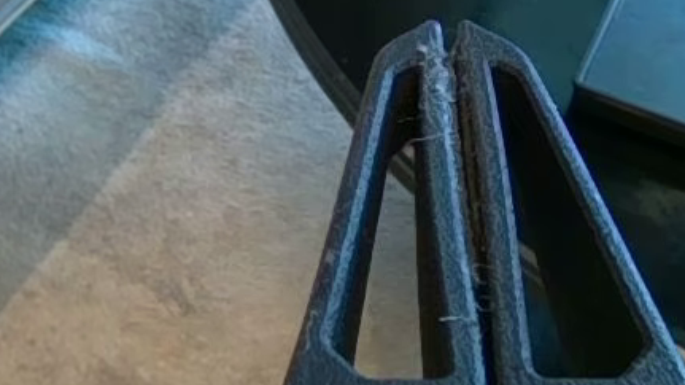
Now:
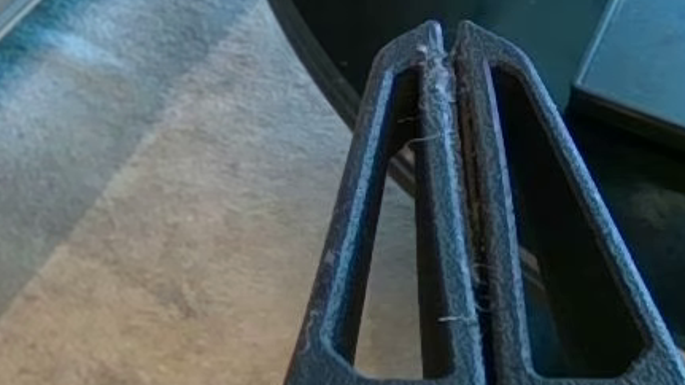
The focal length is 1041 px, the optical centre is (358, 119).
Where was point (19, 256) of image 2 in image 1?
[19, 252]
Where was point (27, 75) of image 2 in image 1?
[27, 70]
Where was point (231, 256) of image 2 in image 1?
[231, 253]
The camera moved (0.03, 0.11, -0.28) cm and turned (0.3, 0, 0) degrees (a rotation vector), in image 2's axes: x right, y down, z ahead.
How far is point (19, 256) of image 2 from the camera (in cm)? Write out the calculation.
In image 1: (19, 252)
Lens distortion: small
Corrected for the turn = (19, 252) rotated by (-0.3, 0, 0) degrees = (19, 258)
Parallax in y = 258 - 256 = 2 px, too small to triangulate
Depth by eye ~ 96.8 cm
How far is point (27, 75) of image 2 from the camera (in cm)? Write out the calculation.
In image 1: (27, 70)
Lens distortion: small
Corrected for the turn = (27, 70) rotated by (-0.3, 0, 0) degrees = (27, 75)
Parallax in x = 27 - 27 = 0 px, too small to triangulate
Depth by eye ~ 112.9 cm
